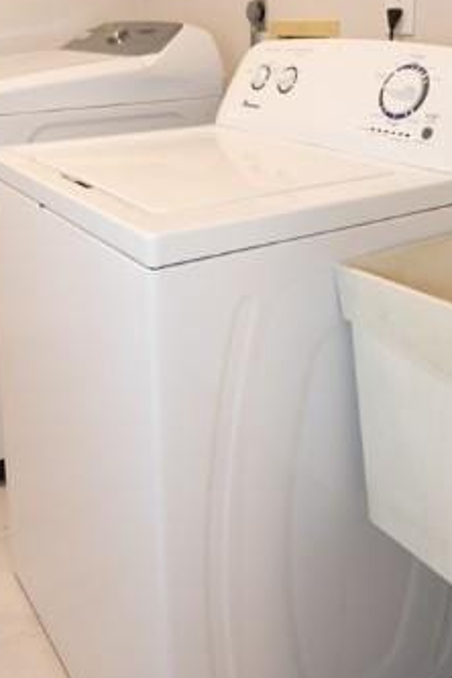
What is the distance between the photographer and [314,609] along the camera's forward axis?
1200mm

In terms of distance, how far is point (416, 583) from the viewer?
1.34 meters

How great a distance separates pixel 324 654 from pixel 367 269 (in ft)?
1.97

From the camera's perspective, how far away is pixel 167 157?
4.19ft

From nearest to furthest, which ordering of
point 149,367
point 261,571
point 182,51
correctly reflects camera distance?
1. point 149,367
2. point 261,571
3. point 182,51

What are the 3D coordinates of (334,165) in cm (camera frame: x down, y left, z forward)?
(-29, -18, 120)

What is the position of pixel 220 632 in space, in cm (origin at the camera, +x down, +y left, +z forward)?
(37, 1, 110)

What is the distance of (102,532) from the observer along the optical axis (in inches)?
45.8

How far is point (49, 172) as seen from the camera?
114cm

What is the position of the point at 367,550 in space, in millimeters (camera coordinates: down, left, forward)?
(301, -211, 1228)

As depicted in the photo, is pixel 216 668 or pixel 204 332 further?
pixel 216 668

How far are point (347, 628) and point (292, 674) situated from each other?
0.36ft

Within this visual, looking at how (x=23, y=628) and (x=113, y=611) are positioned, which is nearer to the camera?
(x=113, y=611)

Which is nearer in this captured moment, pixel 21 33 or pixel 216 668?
pixel 216 668

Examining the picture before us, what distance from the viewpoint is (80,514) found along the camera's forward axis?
1235mm

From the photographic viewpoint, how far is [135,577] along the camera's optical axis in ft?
3.54

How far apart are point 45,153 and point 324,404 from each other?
658mm

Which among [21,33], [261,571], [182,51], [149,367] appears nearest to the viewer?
[149,367]

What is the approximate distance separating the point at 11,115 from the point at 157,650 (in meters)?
1.15

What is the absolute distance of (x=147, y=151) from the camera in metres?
1.34

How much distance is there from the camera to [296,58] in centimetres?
145

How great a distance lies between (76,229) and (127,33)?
129 centimetres

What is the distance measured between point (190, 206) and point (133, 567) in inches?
19.3
